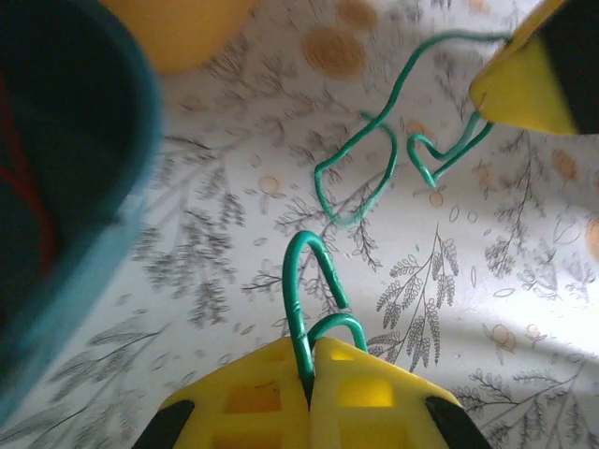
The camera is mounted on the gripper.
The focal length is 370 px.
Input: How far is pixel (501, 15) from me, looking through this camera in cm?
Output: 26.8
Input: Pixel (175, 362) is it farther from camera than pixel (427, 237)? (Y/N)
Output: N
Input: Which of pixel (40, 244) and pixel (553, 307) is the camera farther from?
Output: pixel (553, 307)
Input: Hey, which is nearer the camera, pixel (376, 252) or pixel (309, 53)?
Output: pixel (376, 252)
